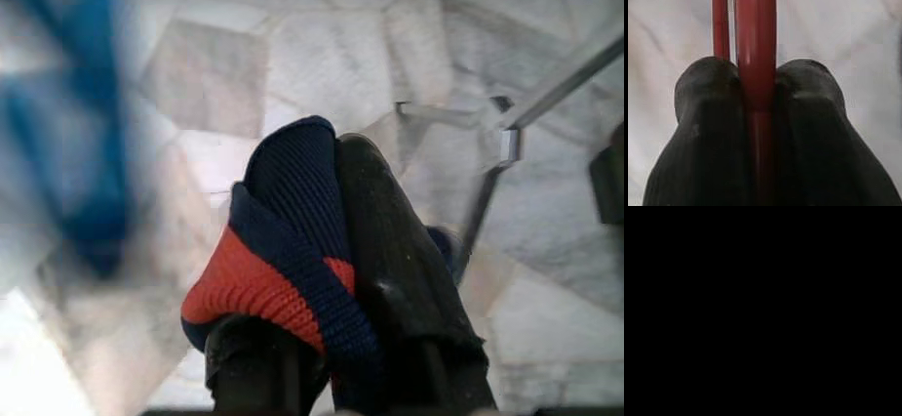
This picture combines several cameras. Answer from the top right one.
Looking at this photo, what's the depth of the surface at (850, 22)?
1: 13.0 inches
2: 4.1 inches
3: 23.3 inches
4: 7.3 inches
3: 23.3 inches
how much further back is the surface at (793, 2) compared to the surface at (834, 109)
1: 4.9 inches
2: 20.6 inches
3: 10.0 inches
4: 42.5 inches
2: 20.6 inches
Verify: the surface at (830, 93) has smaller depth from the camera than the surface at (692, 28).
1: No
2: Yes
2: Yes
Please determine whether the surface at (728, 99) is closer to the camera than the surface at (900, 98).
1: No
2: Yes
2: Yes
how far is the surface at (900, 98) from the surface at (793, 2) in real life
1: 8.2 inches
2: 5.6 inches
1: 8.2 inches
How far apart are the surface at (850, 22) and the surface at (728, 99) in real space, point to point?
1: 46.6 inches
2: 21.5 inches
2: 21.5 inches
